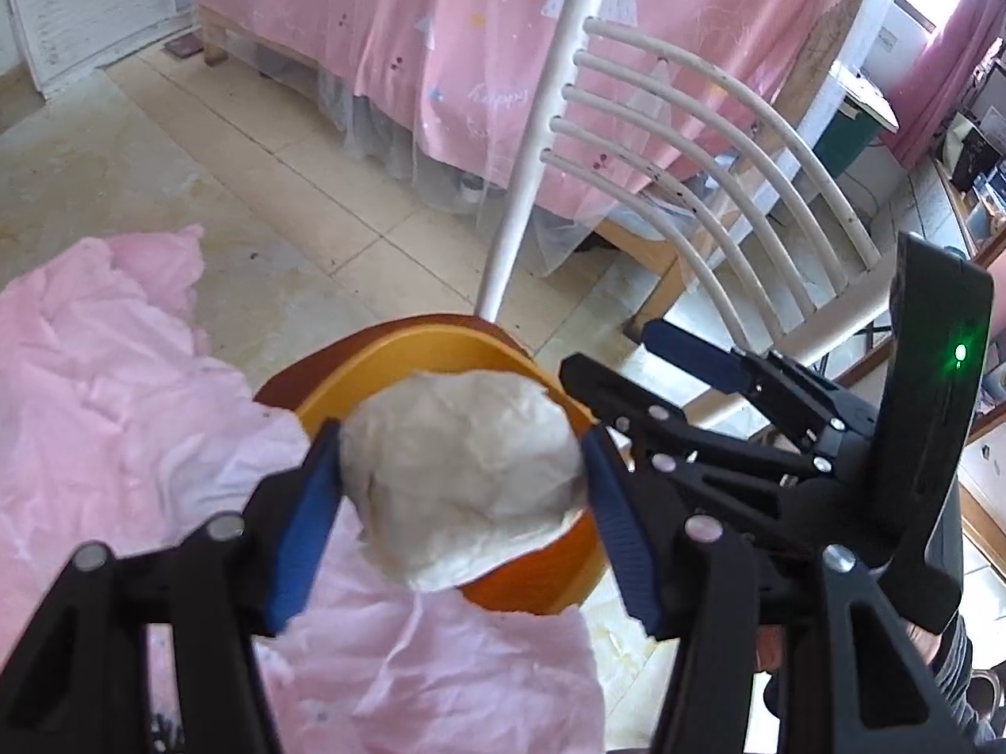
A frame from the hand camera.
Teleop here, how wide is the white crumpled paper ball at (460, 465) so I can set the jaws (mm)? about 50 mm
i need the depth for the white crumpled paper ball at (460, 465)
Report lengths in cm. about 9.1 cm
